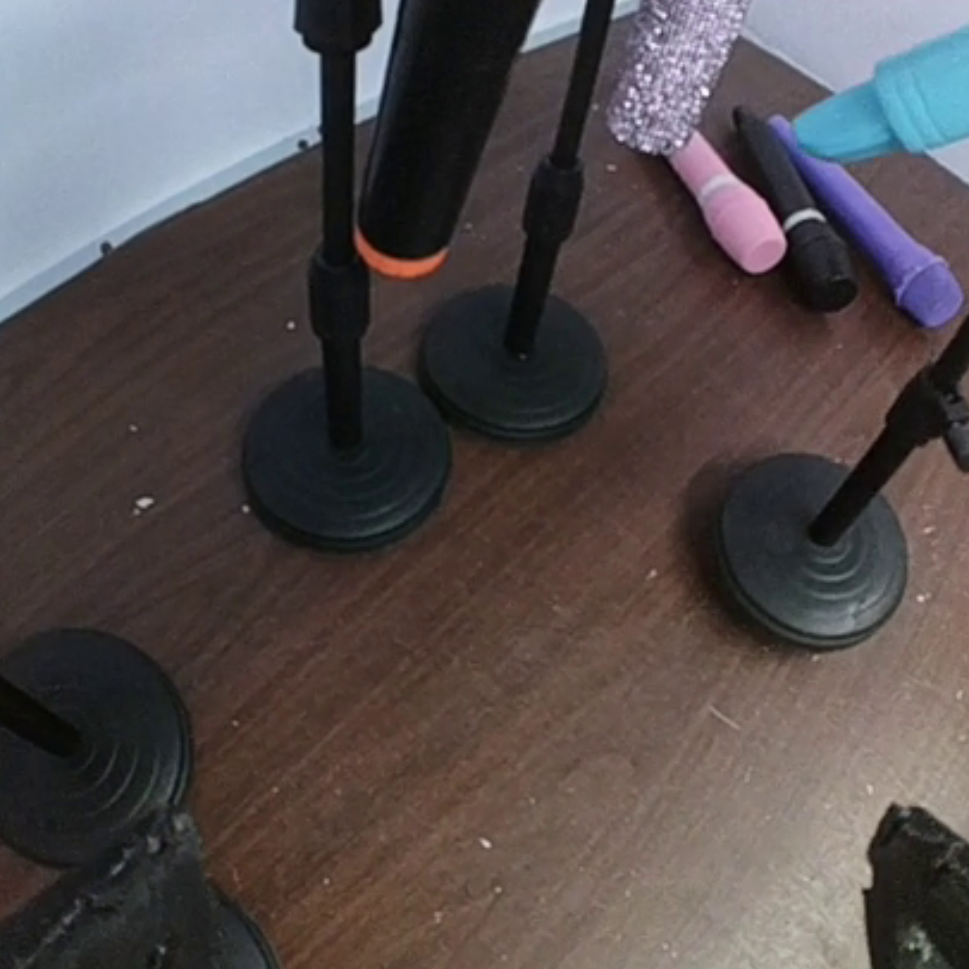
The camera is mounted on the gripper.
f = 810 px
Query: If the robot picked up the light blue microphone at pixel (965,72) and carried it to the black stand at pixel (815,545), would that object end up farther from the camera or closer to it than where it started?
Result: farther
Query: From the gripper, is the black stand at pixel (815,545) toward the right or left edge of the image?
Result: right
Query: Looking from the light blue microphone at pixel (965,72) in the image, is the black stand at pixel (815,545) up or down?
Result: down
Query: Please say which way the light blue microphone at pixel (965,72) must be moved horizontally for it to be centred in this photo.
Result: left
